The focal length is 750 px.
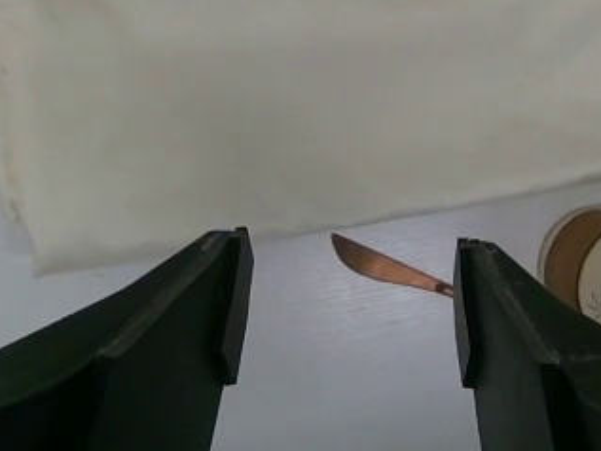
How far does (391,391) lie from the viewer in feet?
1.439

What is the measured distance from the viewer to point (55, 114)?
0.339m

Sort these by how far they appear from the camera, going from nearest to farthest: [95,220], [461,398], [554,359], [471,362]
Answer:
1. [554,359]
2. [471,362]
3. [95,220]
4. [461,398]

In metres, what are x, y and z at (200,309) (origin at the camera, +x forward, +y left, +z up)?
(0.125, 0.016, -0.014)

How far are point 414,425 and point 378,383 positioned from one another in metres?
0.040

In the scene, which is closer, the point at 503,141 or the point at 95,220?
the point at 95,220

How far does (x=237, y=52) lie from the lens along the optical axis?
35.6cm

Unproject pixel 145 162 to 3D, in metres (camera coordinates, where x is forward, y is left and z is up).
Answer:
(0.357, 0.072, 0.030)

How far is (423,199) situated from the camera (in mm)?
411

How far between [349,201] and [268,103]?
70 millimetres

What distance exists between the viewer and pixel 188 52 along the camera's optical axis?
0.349 metres

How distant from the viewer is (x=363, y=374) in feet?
1.407

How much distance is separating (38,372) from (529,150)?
0.382 m

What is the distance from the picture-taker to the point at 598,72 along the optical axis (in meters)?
0.425

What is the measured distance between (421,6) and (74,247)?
0.207m

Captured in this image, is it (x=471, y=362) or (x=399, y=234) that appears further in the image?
(x=399, y=234)

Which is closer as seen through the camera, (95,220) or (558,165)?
(95,220)

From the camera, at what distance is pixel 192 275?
12.2 cm

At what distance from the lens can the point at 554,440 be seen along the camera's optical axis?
7.3 centimetres

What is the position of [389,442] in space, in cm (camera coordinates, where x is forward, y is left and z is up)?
(44.7, -5.3, -12.8)

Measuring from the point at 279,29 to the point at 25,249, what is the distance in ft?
0.509

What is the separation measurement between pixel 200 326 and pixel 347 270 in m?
0.286

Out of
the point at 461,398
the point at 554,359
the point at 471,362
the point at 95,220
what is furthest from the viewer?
the point at 461,398
